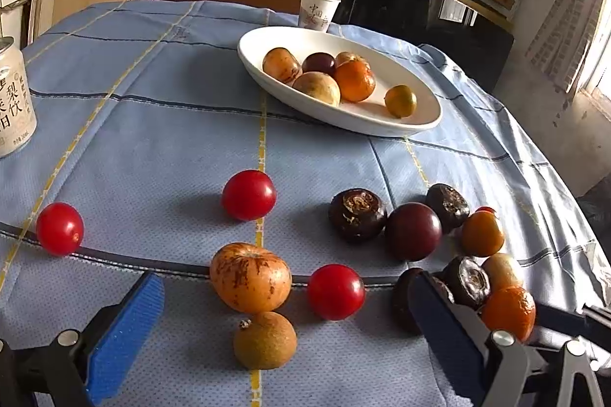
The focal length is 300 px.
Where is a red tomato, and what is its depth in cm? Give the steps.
Position in the image: (335, 291)
Edge pixels: (309, 305), (361, 278)
Span in the image = √((361 - 309)² + (305 - 278)²) = 59 px
True span ≈ 3.0 cm
Distance = focal length × true span / span in the image = 300 × 3.0 / 59 = 15.3 cm
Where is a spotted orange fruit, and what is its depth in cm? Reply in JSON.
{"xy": [251, 278], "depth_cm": 12.8}
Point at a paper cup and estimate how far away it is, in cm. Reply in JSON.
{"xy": [319, 9], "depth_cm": 45.2}
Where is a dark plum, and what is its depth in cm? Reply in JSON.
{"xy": [413, 232], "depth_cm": 17.9}
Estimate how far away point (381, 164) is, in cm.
26.6
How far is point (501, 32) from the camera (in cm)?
112.8
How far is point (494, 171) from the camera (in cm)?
32.6
